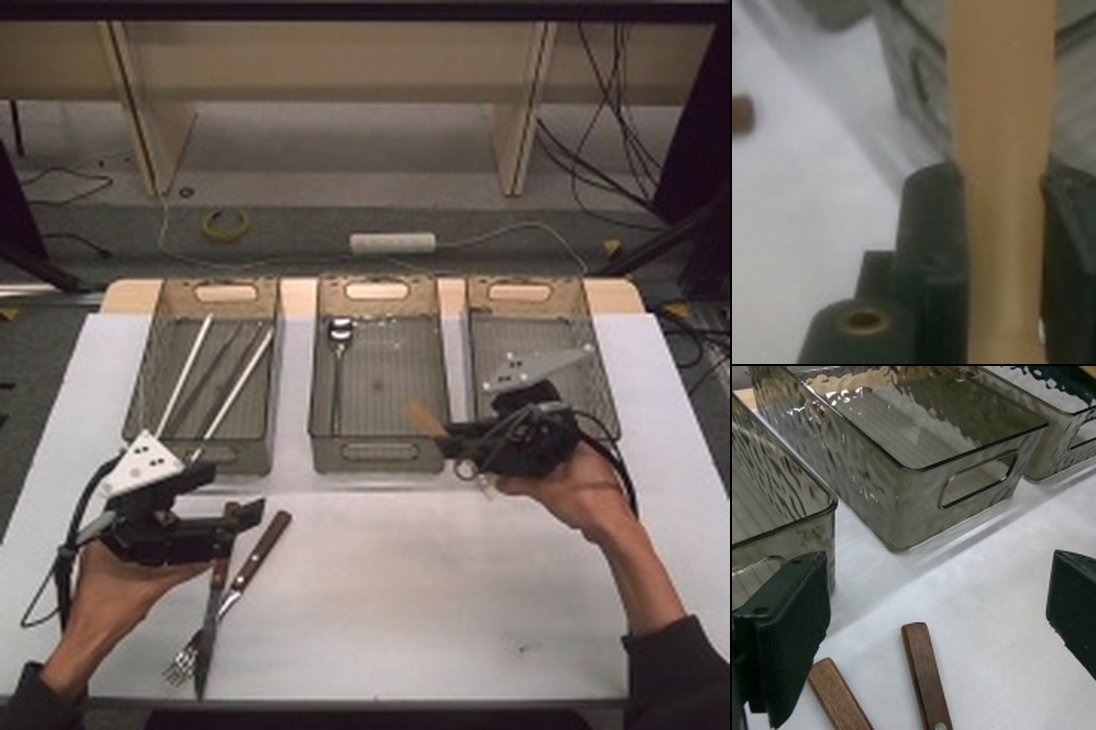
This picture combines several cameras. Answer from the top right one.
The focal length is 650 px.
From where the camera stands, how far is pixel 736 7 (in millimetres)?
326

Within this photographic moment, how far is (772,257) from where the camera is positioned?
24.7cm

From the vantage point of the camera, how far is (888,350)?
6.4 cm

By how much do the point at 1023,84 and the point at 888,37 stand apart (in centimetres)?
15.1

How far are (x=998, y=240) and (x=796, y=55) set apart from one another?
0.773ft

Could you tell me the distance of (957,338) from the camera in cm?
7.2

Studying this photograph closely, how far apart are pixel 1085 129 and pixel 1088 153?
12mm

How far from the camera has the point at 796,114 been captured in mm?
284

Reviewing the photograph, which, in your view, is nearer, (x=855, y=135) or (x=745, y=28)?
(x=855, y=135)

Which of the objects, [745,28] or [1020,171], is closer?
[1020,171]

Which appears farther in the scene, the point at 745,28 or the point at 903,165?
the point at 745,28

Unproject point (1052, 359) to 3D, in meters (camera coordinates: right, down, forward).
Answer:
(0.018, 0.023, 0.083)

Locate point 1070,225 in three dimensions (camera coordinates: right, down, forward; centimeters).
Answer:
(1.9, 0.5, 7.9)

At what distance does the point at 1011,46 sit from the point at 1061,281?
3.2 cm

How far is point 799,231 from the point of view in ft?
0.827

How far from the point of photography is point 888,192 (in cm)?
25.6

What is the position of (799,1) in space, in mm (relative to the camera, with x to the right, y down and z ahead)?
(-56, -88, 317)

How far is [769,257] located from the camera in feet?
0.811

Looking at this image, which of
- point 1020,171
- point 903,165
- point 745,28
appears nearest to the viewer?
point 1020,171

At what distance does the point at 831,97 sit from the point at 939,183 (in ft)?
0.664

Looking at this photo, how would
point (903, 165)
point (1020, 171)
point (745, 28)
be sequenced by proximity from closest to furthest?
point (1020, 171)
point (903, 165)
point (745, 28)

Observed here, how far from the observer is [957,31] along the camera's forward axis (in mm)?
93
